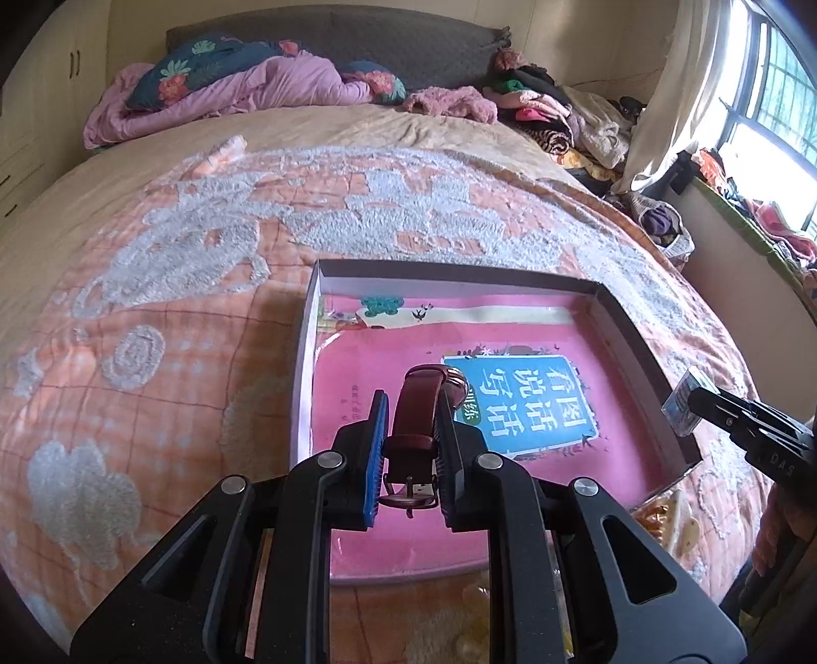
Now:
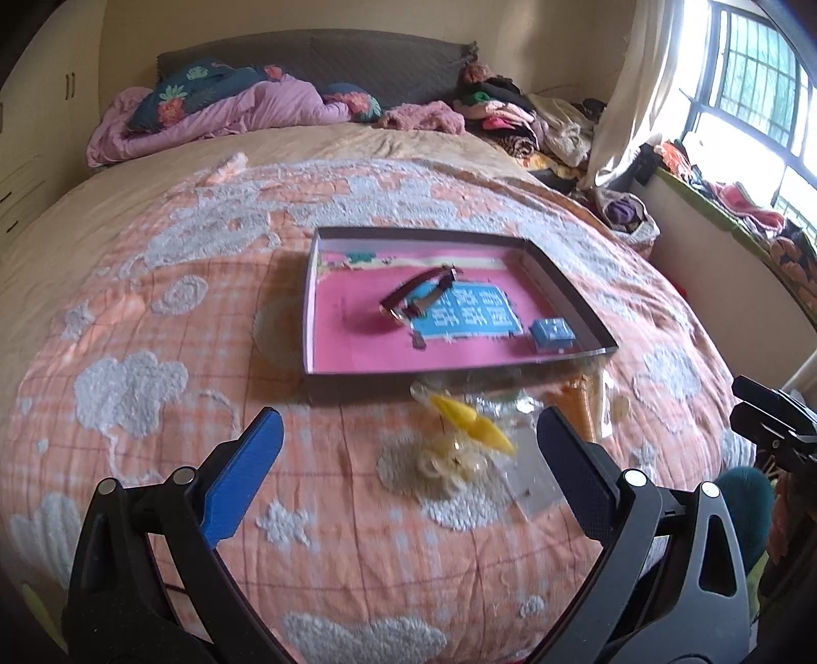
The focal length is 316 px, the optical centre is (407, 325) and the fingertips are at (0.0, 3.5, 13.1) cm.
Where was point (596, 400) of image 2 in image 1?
[669, 534]
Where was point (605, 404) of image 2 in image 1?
[675, 536]
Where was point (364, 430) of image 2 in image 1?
[388, 611]
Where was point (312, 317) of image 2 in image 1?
[307, 420]
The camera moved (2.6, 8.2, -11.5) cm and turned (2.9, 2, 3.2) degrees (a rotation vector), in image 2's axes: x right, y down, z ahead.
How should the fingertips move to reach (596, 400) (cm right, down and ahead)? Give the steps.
Match in image 1: (669, 534)
Lens distortion: too large to triangulate
Depth by eye ≈ 24.7 cm
Right of the camera ≈ 17.3 cm
Down from the camera ≈ 6.9 cm
From the fingertips = (right, down, depth) − fingertips = (17.3, 6.9, 24.7) − (0.0, 3.5, 13.1) = (17.3, 3.4, 11.6) cm
Between the fingers? no
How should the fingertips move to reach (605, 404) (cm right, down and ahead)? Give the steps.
Match in image 1: (675, 536)
Lens distortion: too large to triangulate
Depth by eye ≈ 24.4 cm
Right of the camera ≈ 18.4 cm
Down from the camera ≈ 7.4 cm
From the fingertips = (right, down, depth) − fingertips = (18.4, 7.4, 24.4) − (0.0, 3.5, 13.1) = (18.4, 3.9, 11.3) cm
Between the fingers? no
